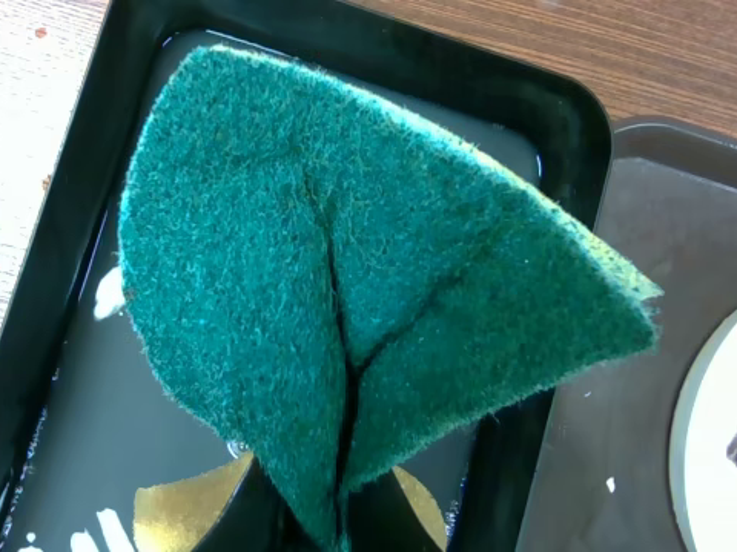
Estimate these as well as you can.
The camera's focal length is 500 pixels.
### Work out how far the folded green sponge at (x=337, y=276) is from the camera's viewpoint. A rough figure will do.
Looks like 3 inches.

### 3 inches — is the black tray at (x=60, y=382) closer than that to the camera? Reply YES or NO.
NO

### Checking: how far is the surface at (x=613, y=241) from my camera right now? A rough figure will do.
Estimated at 9 inches.

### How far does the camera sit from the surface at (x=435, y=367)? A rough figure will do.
Depth: 3 inches.

